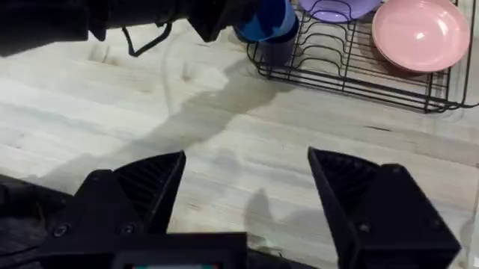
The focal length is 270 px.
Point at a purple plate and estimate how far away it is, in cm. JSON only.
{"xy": [330, 10], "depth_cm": 58.2}
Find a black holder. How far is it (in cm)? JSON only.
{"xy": [338, 63], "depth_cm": 57.3}
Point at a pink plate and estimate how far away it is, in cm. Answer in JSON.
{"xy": [421, 37], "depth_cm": 54.5}
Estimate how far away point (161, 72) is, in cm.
60.2
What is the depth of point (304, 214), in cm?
50.9
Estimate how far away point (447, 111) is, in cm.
53.0
